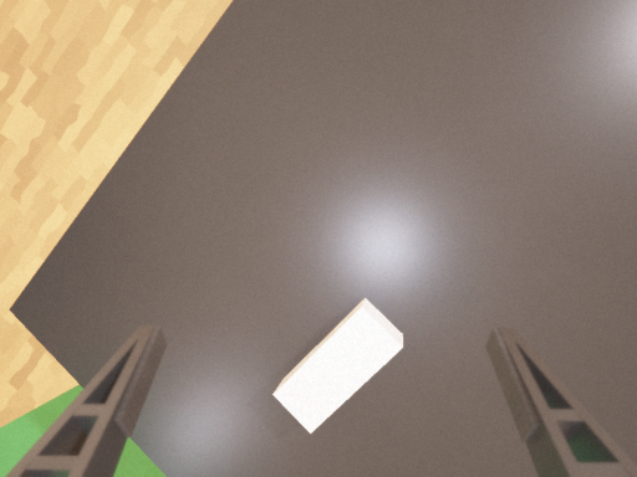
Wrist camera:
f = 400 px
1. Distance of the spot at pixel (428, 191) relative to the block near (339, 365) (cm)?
13.9
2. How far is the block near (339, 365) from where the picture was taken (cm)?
27.6
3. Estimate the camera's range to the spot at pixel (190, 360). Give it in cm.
33.2
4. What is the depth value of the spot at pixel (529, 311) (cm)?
27.6
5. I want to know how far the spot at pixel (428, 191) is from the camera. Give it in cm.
28.4
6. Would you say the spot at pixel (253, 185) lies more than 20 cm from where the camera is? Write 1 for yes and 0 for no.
1
